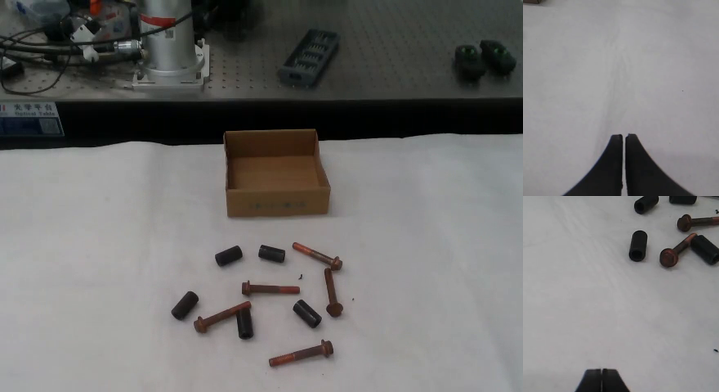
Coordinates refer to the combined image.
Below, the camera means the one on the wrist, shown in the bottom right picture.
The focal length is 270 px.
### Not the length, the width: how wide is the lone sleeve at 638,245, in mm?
Looks like 17 mm.

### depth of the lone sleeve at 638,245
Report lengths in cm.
Approximately 28.7 cm.

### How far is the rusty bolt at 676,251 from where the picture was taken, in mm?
That's 299 mm.

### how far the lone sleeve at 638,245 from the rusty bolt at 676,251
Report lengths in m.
Around 0.046 m.

